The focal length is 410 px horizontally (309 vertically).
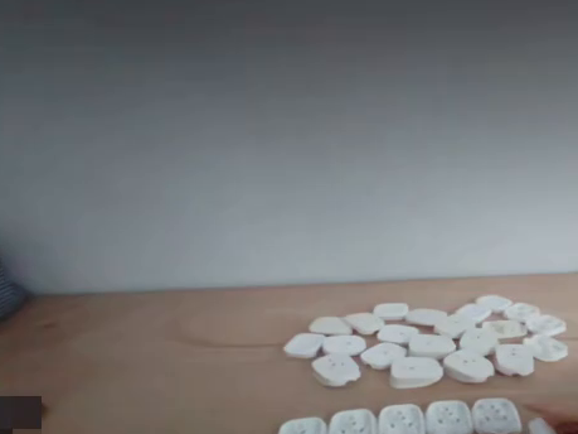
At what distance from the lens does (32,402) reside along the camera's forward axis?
46.6 centimetres

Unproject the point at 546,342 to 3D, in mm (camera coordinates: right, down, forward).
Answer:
(266, 175, 367)

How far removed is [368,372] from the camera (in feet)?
1.261

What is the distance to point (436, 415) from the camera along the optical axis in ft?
0.995

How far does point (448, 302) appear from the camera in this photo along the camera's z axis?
0.509 meters

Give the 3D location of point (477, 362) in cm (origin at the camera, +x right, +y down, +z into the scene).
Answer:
(17.5, 18.9, 35.5)

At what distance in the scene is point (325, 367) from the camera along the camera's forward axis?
0.405 m

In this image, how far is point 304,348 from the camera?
45.5cm

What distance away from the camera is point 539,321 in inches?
16.48

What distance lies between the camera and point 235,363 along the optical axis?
45.1cm

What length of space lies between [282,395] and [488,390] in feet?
0.633

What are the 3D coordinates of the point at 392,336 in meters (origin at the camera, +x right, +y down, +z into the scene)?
(0.109, 0.179, 0.446)

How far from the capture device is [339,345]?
0.446 meters

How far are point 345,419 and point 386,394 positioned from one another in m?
0.046
